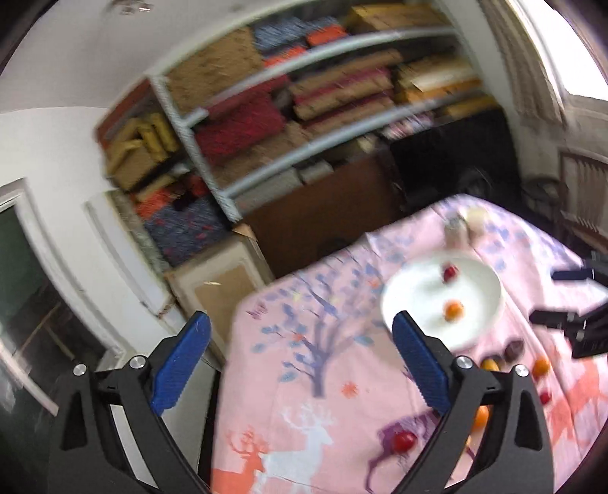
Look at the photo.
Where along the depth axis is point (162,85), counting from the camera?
Approximately 91.7 cm.
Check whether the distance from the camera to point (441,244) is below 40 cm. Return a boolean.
False
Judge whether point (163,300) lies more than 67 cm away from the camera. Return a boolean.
True
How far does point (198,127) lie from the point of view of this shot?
About 104.5 cm from the camera.
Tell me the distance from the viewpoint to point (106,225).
Roughly 101.6 cm.
